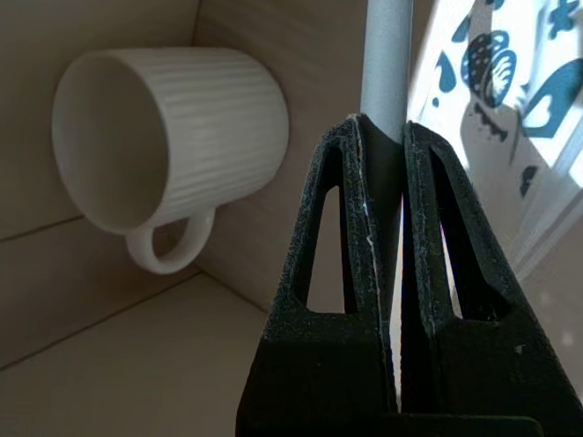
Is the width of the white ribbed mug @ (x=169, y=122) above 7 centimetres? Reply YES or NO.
YES.
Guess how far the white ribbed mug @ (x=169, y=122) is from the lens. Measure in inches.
10.0
